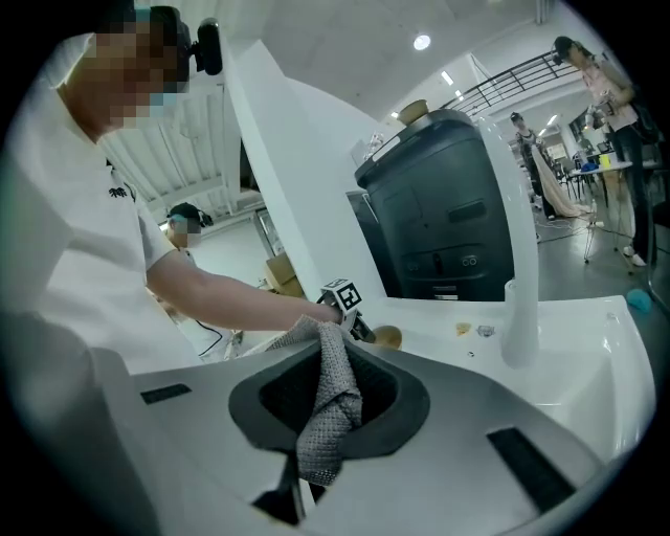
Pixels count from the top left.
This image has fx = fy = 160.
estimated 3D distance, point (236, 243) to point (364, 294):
3.20m.
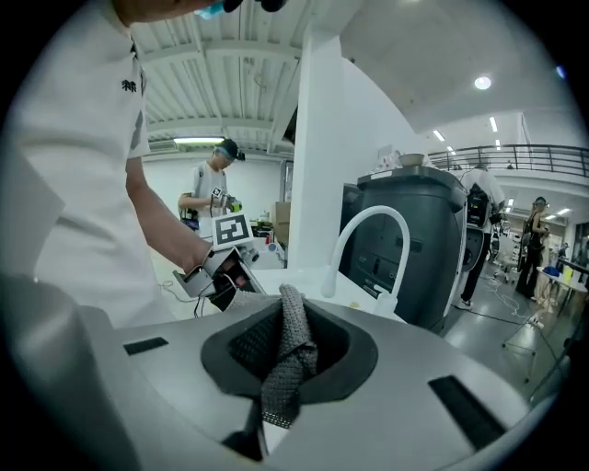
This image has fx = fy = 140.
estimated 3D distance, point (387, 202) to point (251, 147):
3.69m.
